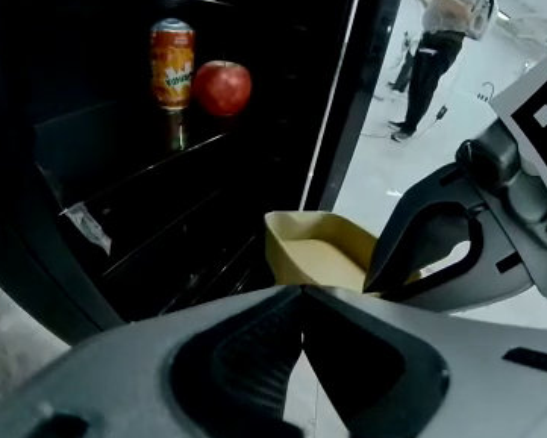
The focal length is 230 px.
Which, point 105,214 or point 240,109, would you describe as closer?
point 240,109

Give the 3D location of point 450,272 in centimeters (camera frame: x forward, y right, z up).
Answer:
(11.0, 10.0, -3.5)

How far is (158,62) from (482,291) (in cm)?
37.3

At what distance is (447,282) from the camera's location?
10.8 centimetres

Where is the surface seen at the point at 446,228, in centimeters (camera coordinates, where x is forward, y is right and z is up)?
(13.2, 11.6, -1.0)

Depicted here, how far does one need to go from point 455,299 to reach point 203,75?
32.7 centimetres

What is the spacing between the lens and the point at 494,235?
0.303 feet

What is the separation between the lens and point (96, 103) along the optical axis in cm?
27.3

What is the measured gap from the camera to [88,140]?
0.966 feet

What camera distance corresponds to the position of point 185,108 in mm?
290

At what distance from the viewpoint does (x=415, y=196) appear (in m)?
0.139

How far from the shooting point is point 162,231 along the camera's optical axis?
0.390m

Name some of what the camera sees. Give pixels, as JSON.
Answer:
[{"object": "container", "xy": [321, 244]}, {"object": "person", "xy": [441, 21]}]

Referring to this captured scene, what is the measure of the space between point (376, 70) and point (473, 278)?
275 mm

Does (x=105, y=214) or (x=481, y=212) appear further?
(x=105, y=214)

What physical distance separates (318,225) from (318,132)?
0.472ft

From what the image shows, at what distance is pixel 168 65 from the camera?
236 mm
